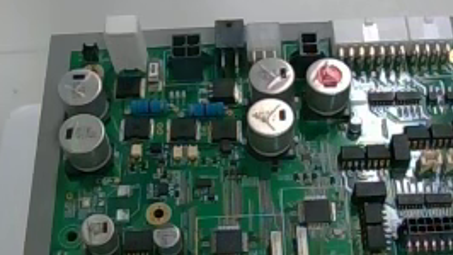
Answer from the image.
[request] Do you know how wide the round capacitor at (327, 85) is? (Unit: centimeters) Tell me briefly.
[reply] Measured across, the round capacitor at (327, 85) comes to 1.6 cm.
